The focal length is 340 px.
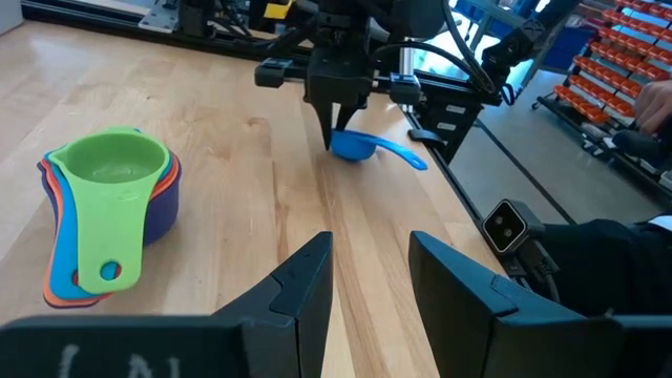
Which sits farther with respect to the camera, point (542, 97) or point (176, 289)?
point (542, 97)

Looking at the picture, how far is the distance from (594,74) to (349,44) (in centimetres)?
414.5

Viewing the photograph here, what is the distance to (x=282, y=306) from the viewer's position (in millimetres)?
62

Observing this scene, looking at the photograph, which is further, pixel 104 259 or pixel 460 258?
pixel 104 259

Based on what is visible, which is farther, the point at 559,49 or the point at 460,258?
the point at 559,49

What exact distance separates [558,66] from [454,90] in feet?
12.791

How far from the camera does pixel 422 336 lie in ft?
0.877

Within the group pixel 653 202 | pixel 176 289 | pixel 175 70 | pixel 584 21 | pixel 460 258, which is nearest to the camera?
pixel 460 258

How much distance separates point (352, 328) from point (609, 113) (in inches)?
160.53

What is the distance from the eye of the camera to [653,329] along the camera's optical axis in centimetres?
3.4

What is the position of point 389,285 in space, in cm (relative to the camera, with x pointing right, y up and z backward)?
(4.4, -8.1, -29.8)

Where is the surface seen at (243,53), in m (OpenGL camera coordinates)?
(-0.170, 0.247, -0.601)

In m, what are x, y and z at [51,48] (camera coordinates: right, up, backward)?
(-0.394, 0.197, -0.461)

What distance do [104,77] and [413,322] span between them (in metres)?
0.478

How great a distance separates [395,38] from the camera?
0.310m

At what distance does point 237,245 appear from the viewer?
29.0 centimetres

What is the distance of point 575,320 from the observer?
4.0cm

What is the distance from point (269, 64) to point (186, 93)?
0.144 metres

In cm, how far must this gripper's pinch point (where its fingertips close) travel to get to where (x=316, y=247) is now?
2.4

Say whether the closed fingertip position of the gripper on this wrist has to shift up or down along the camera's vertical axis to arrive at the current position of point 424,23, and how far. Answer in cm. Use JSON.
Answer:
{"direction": "up", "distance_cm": 17.4}

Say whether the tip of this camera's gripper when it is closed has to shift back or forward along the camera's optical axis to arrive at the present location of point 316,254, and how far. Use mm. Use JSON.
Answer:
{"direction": "back", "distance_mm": 23}

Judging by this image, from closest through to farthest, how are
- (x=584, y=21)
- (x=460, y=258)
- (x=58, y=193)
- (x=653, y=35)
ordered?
1. (x=460, y=258)
2. (x=58, y=193)
3. (x=653, y=35)
4. (x=584, y=21)

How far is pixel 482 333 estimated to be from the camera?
61 millimetres

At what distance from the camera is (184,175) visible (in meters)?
0.337

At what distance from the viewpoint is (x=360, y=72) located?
336 mm

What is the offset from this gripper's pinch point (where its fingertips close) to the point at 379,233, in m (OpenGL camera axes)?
(0.031, -0.023, -0.237)

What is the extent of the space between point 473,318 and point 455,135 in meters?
0.787
